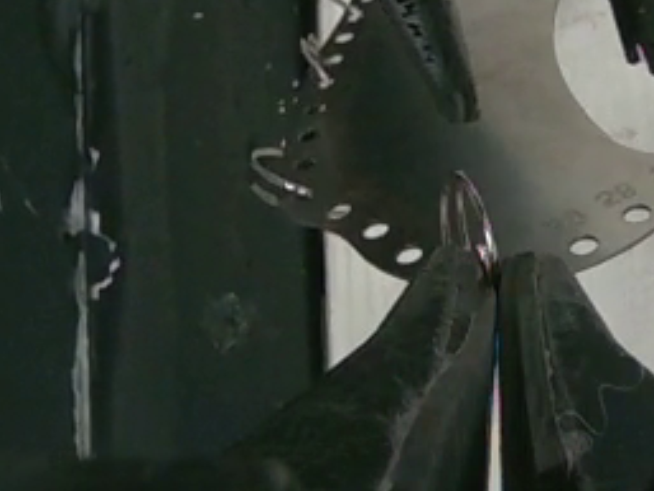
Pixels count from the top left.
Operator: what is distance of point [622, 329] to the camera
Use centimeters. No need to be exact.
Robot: around 29 centimeters
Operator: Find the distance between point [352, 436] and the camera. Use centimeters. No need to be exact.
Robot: around 9 centimeters
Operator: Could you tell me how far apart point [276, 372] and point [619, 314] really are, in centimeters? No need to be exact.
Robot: around 9 centimeters
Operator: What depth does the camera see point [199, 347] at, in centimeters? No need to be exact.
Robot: around 31 centimeters
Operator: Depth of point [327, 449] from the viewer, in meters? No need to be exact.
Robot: around 0.08 meters
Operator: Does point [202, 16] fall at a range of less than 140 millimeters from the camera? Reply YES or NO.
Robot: NO
